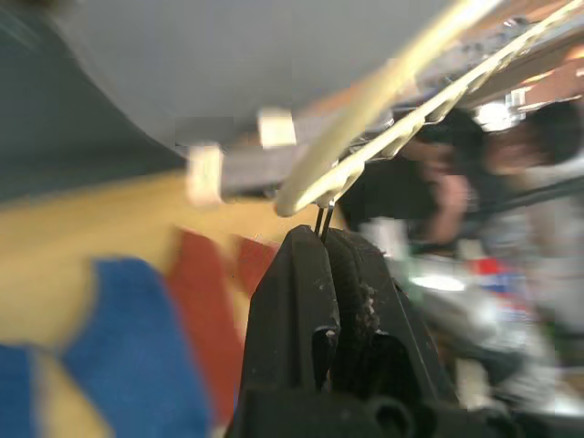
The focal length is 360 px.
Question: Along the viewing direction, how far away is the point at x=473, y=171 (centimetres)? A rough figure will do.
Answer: The depth is 99 centimetres.

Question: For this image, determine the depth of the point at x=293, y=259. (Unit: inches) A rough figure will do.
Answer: Somewhere near 3 inches.

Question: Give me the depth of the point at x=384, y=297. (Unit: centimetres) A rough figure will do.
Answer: 7 centimetres.

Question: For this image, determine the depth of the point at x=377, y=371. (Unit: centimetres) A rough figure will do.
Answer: Roughly 6 centimetres from the viewpoint.

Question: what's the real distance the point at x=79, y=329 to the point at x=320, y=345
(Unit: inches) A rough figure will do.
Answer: I'd say 10 inches.

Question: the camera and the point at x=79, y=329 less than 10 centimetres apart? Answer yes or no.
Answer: no

